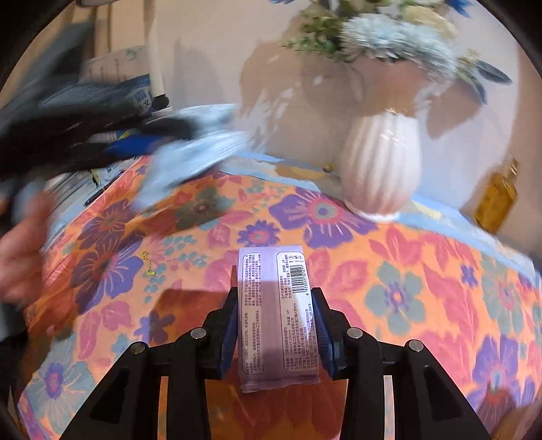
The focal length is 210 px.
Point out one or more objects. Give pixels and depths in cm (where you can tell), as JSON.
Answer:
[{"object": "amber bottle", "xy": [496, 196]}, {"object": "white ribbed vase", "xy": [381, 162], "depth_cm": 16.2}, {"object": "cloth", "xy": [423, 288], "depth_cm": 14.5}, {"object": "pale purple tissue pack", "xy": [276, 311], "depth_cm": 9.9}]

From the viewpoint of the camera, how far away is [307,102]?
0.869 ft

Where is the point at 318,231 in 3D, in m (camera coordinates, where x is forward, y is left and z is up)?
(0.201, -0.044, 0.009)

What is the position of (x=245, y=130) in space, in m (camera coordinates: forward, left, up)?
(0.345, 0.052, 0.202)

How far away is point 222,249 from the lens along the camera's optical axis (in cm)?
18.8

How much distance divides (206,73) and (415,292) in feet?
1.508

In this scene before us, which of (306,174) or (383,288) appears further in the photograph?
(306,174)

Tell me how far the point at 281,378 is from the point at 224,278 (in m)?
0.100

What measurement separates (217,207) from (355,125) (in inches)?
6.89

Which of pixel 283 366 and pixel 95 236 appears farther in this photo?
pixel 95 236

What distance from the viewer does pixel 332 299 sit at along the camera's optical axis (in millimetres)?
149

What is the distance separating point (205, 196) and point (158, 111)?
0.249 m

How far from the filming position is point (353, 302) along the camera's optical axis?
5.72 inches

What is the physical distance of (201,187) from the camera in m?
0.267

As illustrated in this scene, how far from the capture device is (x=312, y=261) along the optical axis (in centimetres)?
17.5

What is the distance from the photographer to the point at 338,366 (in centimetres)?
6.1

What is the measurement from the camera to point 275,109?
0.295m

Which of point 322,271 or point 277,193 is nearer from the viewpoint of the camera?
point 322,271
